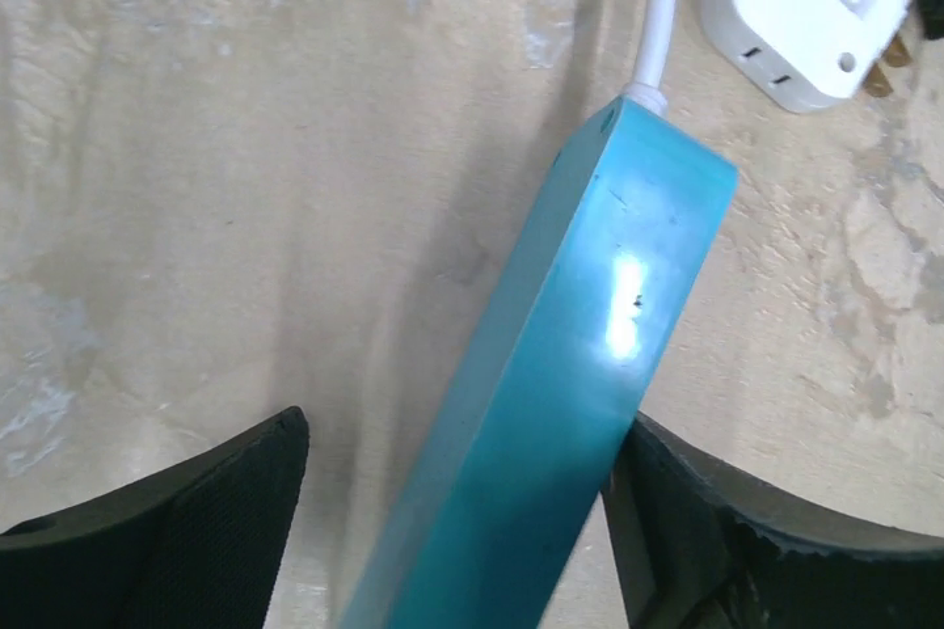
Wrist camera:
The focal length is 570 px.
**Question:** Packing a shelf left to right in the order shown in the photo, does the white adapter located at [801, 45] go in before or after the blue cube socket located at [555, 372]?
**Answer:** after

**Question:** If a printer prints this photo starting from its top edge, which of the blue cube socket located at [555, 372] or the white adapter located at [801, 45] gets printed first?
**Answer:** the white adapter

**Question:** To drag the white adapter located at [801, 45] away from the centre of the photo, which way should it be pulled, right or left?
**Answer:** right

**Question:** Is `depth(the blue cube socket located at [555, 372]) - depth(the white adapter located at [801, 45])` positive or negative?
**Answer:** negative

